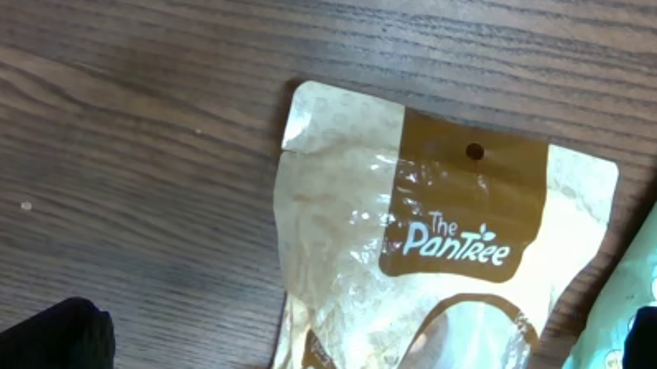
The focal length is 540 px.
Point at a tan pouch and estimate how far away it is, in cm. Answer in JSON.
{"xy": [440, 214], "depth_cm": 20.7}
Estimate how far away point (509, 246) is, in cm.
22.3
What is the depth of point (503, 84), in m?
0.232
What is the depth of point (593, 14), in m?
0.231
